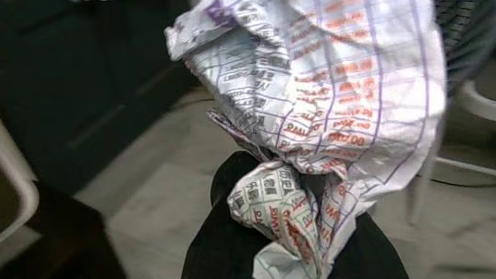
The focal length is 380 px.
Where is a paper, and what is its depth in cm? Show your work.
Location: (314, 47)
Edges: (237, 140), (444, 63)
Apparent size = sqrt((444 - 237)^2 + (140 - 63)^2) = 221 px
True size ≈ 4.1 cm
Depth = focal length * true size / apparent size = 380 * 4.1 / 221 = 7.0 cm
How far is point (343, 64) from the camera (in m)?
0.068
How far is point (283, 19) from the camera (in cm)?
7.3
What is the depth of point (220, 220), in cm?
6.7
